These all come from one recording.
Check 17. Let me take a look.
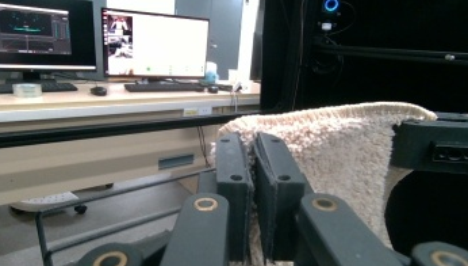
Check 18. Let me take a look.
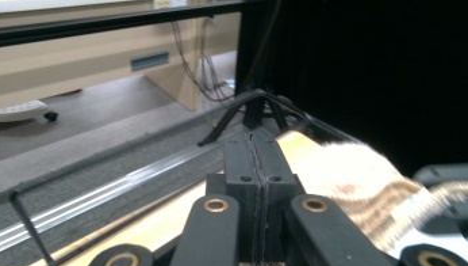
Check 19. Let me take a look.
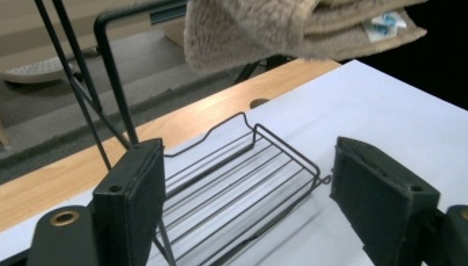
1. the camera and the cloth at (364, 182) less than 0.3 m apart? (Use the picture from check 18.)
yes
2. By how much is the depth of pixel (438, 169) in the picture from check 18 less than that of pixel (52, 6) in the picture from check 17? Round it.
1.2 m
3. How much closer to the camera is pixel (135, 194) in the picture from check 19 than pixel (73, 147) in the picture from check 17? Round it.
1.2 m
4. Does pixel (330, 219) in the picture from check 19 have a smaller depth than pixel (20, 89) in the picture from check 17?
yes
